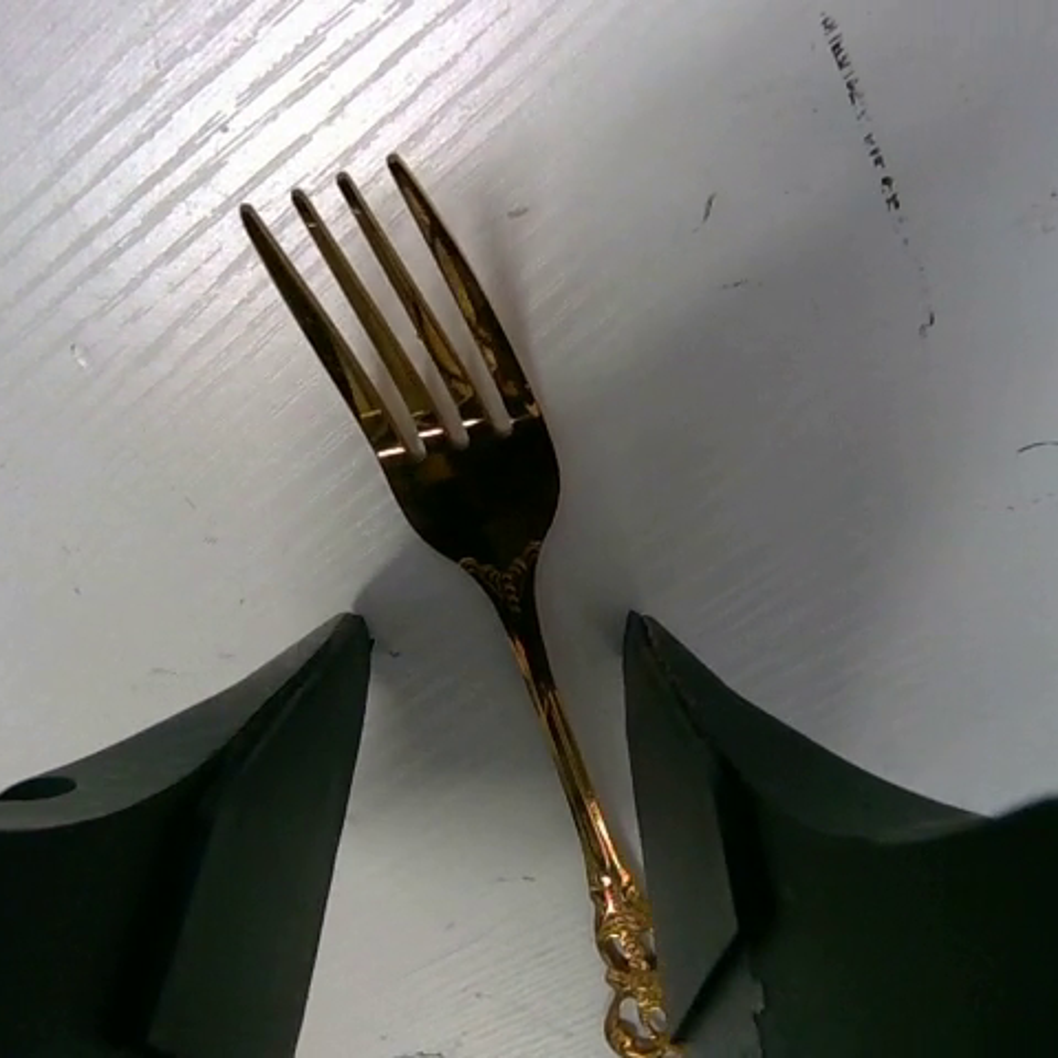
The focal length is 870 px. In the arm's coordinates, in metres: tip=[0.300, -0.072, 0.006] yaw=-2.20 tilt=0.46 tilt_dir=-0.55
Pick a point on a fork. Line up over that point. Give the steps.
Fork: pixel (477, 494)
Where the gripper would land: (493, 638)
Offset right in the picture ≈ -0.002 m
Offset up in the picture ≈ 0.027 m
Picture right, in the arm's axes = (cos(yaw), sin(yaw)) = (cos(-2.20), sin(-2.20)) = (-0.589, -0.808)
Picture up, in the arm's axes = (-sin(yaw), cos(yaw)) = (0.808, -0.589)
Move = offset right × picture right + offset up × picture up = -0.002 × (-0.589, -0.808) + 0.027 × (0.808, -0.589) = (0.023, -0.014) m
Goal = tip + move = (0.300, -0.072) + (0.023, -0.014) = (0.323, -0.086) m
Length of the move = √(0.023² + (-0.014)²) = 0.027 m
Lined up before the move (within 0.02 m)? 0.027 ≥ 0.02, so no
